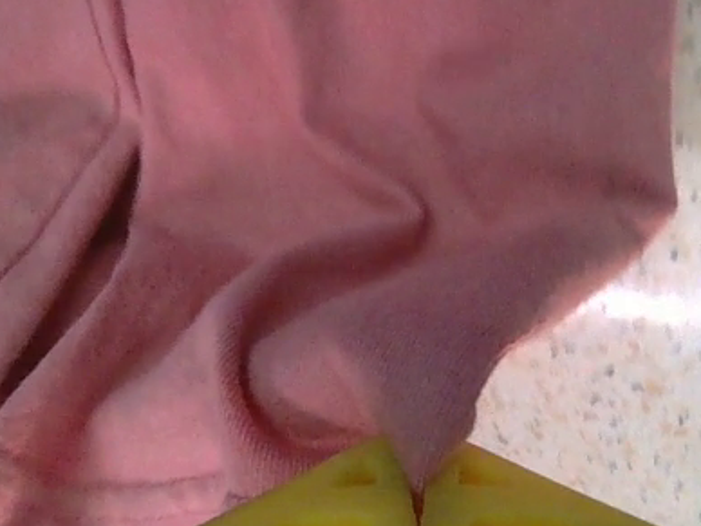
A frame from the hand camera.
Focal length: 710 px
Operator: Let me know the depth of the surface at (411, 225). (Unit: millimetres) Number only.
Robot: 152
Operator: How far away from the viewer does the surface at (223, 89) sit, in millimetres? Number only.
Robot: 172
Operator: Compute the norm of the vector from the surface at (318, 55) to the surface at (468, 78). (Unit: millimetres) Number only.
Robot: 35
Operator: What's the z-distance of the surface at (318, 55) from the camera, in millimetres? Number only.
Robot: 158
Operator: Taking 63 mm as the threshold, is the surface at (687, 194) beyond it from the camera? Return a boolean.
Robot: True
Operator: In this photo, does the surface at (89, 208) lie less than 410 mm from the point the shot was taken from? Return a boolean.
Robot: True
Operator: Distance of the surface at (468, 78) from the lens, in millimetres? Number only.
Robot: 145
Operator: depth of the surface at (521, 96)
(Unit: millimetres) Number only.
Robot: 141
